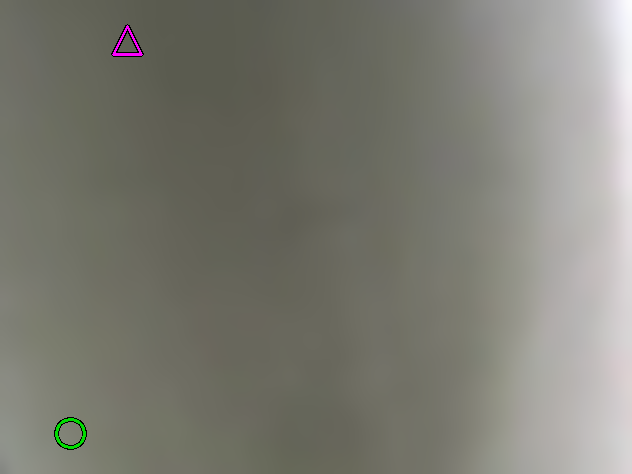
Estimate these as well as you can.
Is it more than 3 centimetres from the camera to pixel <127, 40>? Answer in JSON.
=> {"estimate": true}
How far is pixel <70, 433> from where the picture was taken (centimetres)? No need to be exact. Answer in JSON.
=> {"estimate_cm": 6}
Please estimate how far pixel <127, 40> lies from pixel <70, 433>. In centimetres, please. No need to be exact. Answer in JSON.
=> {"estimate_cm": 3}
